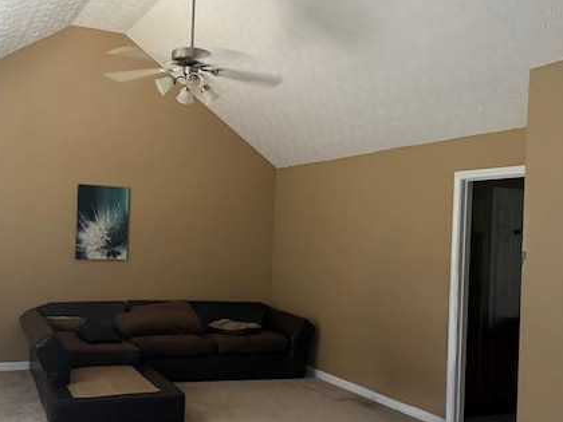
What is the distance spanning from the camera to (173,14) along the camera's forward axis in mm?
5649

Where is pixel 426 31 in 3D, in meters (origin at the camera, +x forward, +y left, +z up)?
(4.22, -0.92, 1.15)

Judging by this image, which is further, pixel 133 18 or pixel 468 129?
pixel 133 18

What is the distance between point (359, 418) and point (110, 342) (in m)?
2.39

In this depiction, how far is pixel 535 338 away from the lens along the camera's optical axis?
389 centimetres

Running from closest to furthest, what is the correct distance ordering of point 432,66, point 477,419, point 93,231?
point 432,66
point 477,419
point 93,231

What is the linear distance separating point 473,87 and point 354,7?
3.22ft

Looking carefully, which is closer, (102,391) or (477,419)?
(102,391)

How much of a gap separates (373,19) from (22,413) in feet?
12.6

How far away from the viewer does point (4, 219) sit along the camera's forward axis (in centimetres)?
610

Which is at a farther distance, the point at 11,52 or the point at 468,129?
the point at 11,52

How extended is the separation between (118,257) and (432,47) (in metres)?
3.90

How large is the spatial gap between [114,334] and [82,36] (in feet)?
10.0

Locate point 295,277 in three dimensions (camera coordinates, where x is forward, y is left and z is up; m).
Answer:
(7.07, -0.15, -0.74)

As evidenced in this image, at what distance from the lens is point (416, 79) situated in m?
4.74

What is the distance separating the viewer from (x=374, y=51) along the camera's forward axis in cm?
465

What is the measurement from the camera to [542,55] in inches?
154

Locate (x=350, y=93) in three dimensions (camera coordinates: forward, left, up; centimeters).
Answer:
(531, -56, 96)

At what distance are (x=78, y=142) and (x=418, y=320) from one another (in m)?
3.77

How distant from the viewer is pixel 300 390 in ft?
19.5

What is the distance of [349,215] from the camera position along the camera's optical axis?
20.5 feet

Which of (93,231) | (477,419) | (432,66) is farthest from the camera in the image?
(93,231)

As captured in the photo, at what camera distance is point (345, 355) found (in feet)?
20.2
